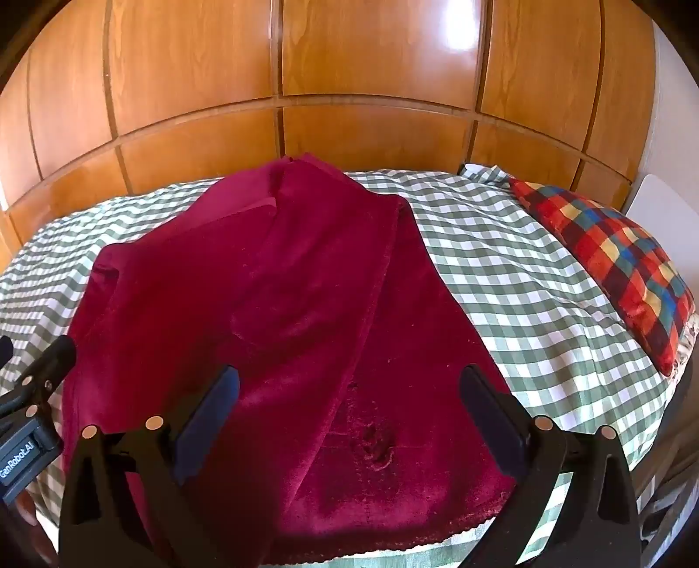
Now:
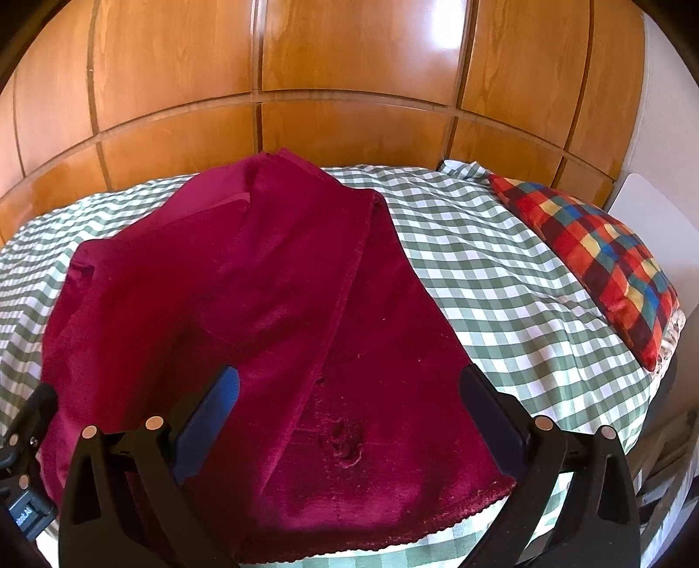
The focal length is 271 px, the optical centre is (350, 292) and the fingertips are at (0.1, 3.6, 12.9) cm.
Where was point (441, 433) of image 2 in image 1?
[467, 436]
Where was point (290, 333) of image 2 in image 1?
[320, 339]
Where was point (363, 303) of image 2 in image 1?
[392, 309]
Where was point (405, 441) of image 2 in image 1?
[433, 444]
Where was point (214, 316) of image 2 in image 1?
[245, 322]
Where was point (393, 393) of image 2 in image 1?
[422, 398]
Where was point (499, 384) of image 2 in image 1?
[522, 388]
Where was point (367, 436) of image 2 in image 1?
[398, 439]
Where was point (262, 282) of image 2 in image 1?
[292, 287]
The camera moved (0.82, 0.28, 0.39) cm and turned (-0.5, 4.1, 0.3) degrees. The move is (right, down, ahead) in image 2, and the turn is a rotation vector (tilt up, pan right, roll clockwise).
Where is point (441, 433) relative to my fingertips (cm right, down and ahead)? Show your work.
Same point in image 1: (467, 436)
Lens distortion: too large to triangulate
Depth ≈ 13.9 cm
Right of the camera ≈ 5.4 cm
Down from the camera ≈ 8.4 cm
Offset = (right, down, depth) − fingertips = (5.4, 8.4, 13.9) − (0.1, 3.6, 12.9) = (5.3, 4.8, 1.0) cm
Would closing now pinch that exact spot? no
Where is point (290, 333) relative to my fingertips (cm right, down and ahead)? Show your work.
Same point in image 1: (320, 339)
Lens distortion: too large to triangulate
Depth ≈ 18.4 cm
Right of the camera ≈ -4.2 cm
Down from the camera ≈ 2.9 cm
Offset = (right, down, depth) − fingertips = (-4.2, 2.9, 18.4) − (0.1, 3.6, 12.9) = (-4.3, -0.7, 5.5) cm
Would closing now pinch that exact spot? no
